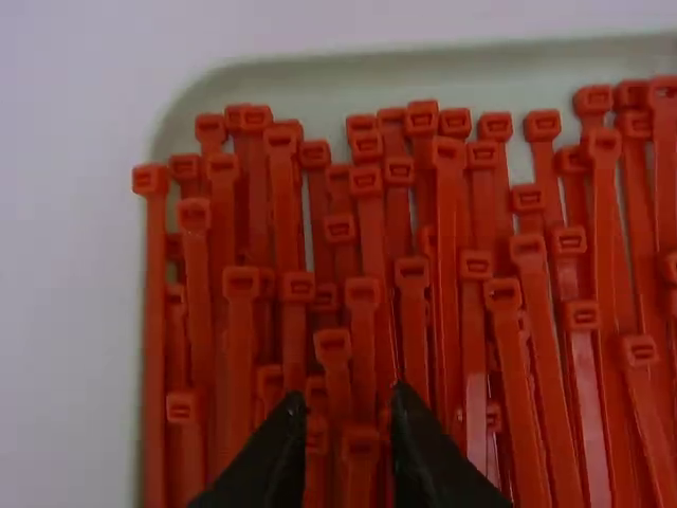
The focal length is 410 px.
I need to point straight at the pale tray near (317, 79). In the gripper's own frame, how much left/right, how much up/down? left 10 mm, up 66 mm
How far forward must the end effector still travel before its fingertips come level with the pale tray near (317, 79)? roughly 70 mm
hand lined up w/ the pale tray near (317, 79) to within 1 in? no
